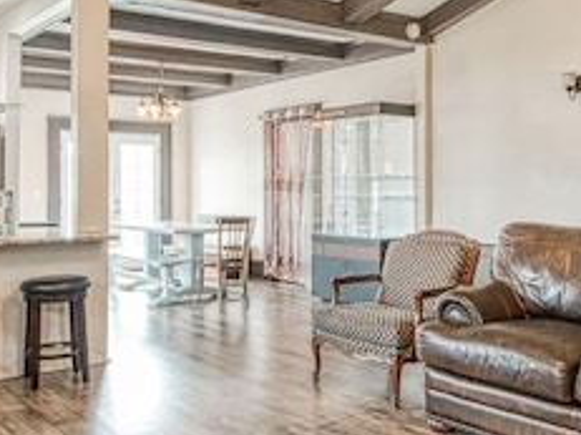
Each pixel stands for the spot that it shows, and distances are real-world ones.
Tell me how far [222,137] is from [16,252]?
5.87 meters

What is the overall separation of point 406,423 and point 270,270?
561 cm

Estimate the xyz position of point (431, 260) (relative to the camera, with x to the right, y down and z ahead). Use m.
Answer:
(0.89, 0.25, 4.78)

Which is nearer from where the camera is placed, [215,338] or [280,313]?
[215,338]

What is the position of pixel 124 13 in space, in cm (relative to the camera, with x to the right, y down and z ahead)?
(-147, -182, 654)

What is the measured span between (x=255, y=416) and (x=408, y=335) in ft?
3.13

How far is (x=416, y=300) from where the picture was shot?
169 inches

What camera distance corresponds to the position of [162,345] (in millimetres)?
5909

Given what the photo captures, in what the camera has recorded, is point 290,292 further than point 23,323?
Yes

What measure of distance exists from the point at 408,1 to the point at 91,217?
3445 mm

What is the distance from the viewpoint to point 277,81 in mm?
9448

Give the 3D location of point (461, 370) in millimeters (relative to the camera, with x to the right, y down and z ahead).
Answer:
(844, 739, 3767)

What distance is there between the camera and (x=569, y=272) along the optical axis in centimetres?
402

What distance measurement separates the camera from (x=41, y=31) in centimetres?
646

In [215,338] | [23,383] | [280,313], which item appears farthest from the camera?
[280,313]

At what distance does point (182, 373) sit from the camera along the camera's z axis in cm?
507

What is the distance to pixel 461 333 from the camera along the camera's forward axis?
3.82 m

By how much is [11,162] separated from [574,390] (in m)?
4.08

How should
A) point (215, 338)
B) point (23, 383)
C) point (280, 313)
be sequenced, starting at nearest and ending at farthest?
point (23, 383)
point (215, 338)
point (280, 313)

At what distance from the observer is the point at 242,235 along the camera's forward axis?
870 cm

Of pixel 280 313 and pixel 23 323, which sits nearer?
pixel 23 323

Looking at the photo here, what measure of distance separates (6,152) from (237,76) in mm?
5170

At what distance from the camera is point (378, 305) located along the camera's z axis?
16.0ft
